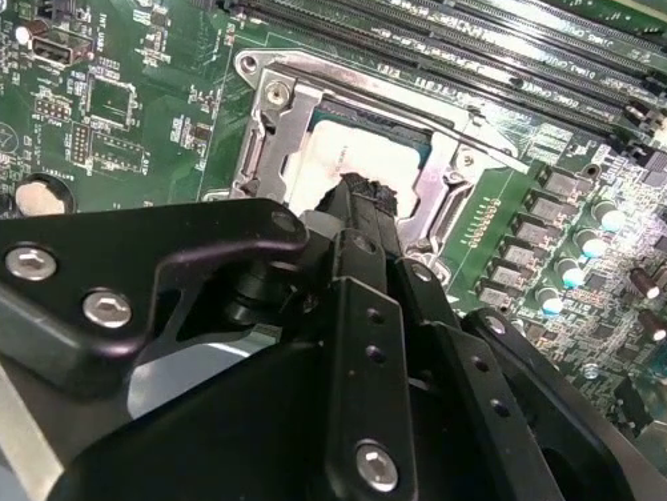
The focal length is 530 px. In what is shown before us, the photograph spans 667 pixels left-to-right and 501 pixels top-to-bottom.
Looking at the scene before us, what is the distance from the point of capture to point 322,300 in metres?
0.101

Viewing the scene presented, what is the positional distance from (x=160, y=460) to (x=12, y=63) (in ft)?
0.590

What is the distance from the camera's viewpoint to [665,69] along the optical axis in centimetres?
16.5

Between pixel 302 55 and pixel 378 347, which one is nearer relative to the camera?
pixel 378 347

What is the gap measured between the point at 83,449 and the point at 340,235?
0.074m

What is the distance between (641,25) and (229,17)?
5.06 inches

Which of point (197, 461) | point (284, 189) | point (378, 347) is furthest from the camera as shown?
point (284, 189)

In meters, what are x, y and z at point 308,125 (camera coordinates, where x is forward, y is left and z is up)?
(0.179, 0.009, 0.042)

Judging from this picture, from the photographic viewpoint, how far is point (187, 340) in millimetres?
99

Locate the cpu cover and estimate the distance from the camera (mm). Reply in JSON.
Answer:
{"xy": [265, 135], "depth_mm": 184}

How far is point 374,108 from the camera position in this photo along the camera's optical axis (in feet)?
0.584

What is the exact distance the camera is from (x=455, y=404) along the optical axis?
86mm

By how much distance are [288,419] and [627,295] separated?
0.186 metres

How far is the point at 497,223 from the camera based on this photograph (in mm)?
200

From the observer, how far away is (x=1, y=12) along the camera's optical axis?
0.569 feet

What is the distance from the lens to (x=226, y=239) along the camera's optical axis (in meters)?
0.096

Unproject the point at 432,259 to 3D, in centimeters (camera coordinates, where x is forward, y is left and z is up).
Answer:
(20.5, -3.8, -0.3)

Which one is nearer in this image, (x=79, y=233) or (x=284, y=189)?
(x=79, y=233)
